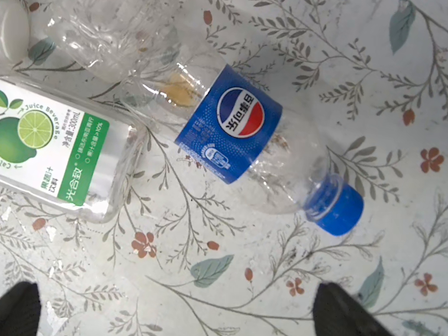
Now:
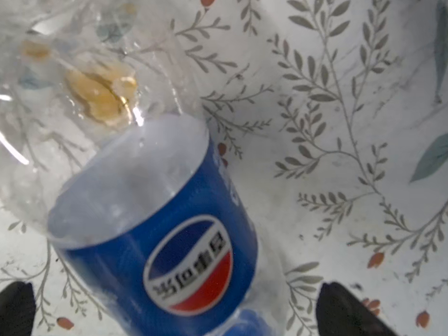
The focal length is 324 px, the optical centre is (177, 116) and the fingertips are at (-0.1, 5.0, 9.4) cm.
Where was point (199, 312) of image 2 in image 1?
[253, 134]
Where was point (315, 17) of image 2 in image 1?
out of view
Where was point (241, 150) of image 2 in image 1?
[267, 85]
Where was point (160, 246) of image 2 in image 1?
[220, 100]
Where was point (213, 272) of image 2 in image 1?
[251, 112]
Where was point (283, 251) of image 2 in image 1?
[332, 139]
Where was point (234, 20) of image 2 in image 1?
[226, 22]
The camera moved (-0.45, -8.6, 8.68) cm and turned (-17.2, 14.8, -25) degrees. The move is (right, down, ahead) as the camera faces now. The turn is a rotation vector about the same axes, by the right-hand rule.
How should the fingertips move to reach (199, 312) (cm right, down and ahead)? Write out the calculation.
Same point in image 1: (253, 134)
Lens distortion: small
Corrected for the turn = (253, 134) rotated by (17.2, -14.8, 25) degrees = (177, 51)
Shift in y = 51 − 312 = -261 px
Pixels from centre = 51 − 116 = -65 px
Depth = (focal length × move down − pixels from centre × move ahead) ÷ shift = (324 × (-8.6) − (-65) × 8.68) ÷ (-261) = (-2786.4 − (-564.2)) ÷ (-261) = -2222.2 ÷ (-261) = 8.5 cm
Right of the camera ≈ 0.6 cm
Down from the camera ≈ 4.9 cm
From the fingertips = (right, down, depth) − fingertips = (0.6, 4.9, 8.5) − (-0.1, 5.0, 9.4) = (0.7, -0.1, -0.9) cm
Would closing now pinch that exact spot? yes
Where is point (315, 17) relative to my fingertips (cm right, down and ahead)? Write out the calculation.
Same point in image 1: out of view, so can't triangulate
Depth by eye ≈ 13.1 cm
Right of the camera ≈ 5.6 cm
Down from the camera ≈ -3.8 cm
From the fingertips = (right, down, depth) − fingertips = (5.6, -3.8, 13.1) − (-0.1, 5.0, 9.4) = (5.7, -8.8, 3.7) cm
Would closing now pinch that exact spot? no
